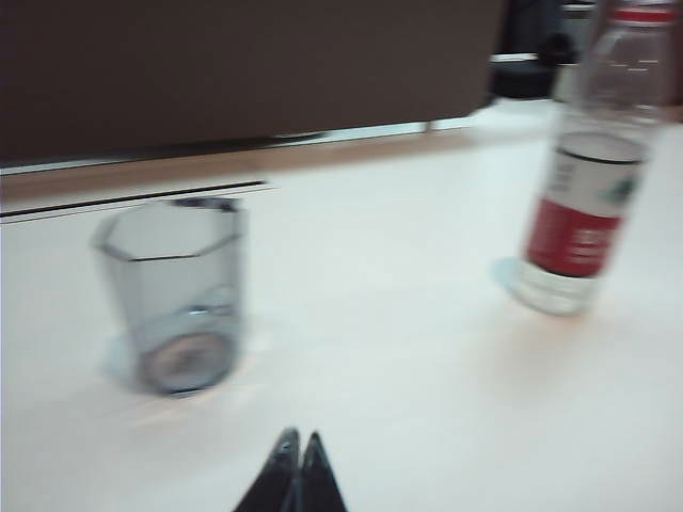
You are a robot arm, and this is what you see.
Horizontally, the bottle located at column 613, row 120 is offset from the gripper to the right.
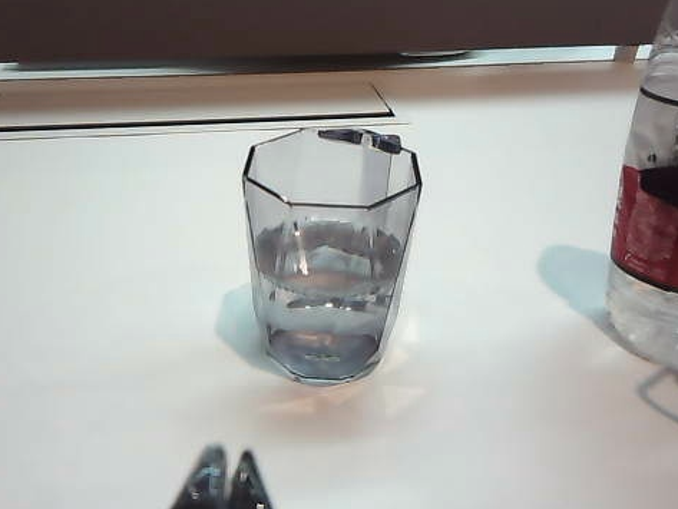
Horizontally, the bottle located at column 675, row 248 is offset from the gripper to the right.
